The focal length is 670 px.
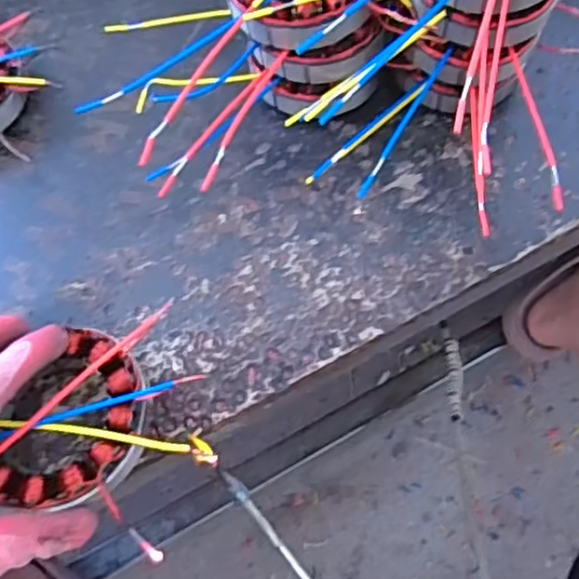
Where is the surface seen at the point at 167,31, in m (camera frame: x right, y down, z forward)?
(-0.085, -0.184, 0.460)

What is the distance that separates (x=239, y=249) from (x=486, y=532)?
61.6cm

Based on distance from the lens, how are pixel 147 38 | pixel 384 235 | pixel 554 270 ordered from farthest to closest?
pixel 554 270
pixel 147 38
pixel 384 235

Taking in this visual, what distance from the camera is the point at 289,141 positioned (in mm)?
421

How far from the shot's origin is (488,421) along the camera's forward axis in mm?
887

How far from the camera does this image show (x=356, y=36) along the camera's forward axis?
371mm

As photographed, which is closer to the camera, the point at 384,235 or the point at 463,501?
the point at 384,235

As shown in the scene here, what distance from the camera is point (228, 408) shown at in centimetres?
36.7

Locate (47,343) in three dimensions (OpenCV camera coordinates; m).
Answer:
(-0.113, 0.024, 0.331)

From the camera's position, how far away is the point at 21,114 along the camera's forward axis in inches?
17.24

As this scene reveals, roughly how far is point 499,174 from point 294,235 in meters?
0.134

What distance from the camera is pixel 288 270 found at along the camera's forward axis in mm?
391

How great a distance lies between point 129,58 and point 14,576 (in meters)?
0.482

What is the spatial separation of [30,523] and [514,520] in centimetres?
68.1

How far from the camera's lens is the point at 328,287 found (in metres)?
0.385

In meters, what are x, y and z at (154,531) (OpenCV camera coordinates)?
(-0.131, 0.237, 0.710)

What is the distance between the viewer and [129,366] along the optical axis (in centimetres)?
34.3

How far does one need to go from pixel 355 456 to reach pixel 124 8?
2.050 ft

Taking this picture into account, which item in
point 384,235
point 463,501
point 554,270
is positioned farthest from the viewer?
point 463,501

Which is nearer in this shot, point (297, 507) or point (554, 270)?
point (554, 270)

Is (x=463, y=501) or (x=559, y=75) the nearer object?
(x=559, y=75)

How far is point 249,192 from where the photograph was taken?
41.2 cm

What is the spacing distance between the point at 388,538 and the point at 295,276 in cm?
56.9
